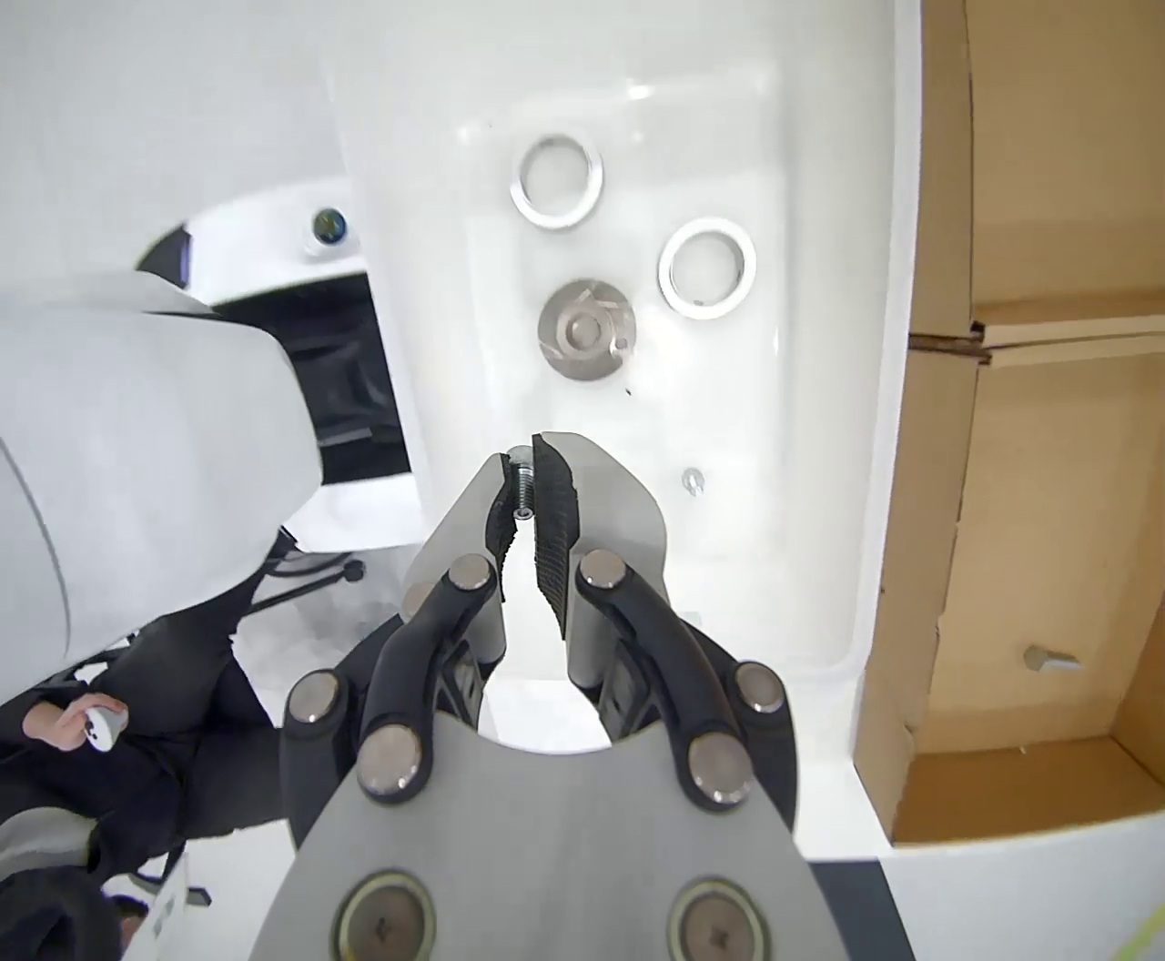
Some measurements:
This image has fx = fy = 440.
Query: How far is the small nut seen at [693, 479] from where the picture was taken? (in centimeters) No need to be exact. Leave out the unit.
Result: 27
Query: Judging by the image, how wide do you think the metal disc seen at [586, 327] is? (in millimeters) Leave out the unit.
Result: 55
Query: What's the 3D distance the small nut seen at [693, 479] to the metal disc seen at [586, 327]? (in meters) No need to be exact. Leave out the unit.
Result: 0.11
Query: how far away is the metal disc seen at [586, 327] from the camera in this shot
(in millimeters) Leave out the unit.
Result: 236
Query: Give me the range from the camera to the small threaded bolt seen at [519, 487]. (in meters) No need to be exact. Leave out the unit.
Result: 0.12
